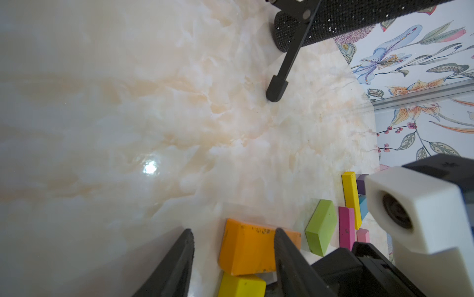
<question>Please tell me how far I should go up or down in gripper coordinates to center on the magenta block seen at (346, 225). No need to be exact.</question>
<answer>137 millimeters down</answer>
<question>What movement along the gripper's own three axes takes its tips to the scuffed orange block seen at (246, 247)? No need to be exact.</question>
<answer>7 millimeters right; 17 millimeters down; 7 millimeters forward</answer>
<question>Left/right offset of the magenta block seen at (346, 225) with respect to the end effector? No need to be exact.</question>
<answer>177 millimeters right</answer>
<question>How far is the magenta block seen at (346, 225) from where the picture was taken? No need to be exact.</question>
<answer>approx. 263 millimeters</answer>
